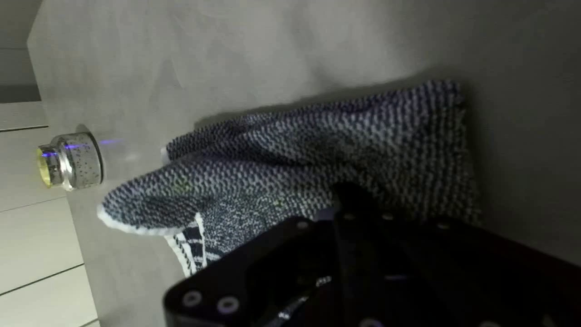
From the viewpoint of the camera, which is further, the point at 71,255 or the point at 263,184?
the point at 71,255

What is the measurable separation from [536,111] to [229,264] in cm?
12.2

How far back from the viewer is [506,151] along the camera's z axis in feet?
0.433

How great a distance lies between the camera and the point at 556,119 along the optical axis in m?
0.120

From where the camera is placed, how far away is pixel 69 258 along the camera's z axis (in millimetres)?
1655

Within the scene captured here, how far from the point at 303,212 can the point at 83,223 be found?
0.573m

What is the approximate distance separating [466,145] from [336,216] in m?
0.062

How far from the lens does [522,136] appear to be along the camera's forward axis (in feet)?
0.418

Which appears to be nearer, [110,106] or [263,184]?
[263,184]

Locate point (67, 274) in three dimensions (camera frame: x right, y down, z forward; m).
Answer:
(-1.099, 0.538, 1.643)

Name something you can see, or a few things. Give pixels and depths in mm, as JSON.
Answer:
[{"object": "towel", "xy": [318, 136], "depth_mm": 167}]

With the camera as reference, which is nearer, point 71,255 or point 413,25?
point 413,25

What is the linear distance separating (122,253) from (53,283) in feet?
4.917

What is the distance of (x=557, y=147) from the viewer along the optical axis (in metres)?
0.121

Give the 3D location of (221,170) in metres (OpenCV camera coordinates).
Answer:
(-0.038, 0.003, 0.183)

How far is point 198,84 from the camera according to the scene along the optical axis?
0.878 ft

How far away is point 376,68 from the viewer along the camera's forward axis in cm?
16.3

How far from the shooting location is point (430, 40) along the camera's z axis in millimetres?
143
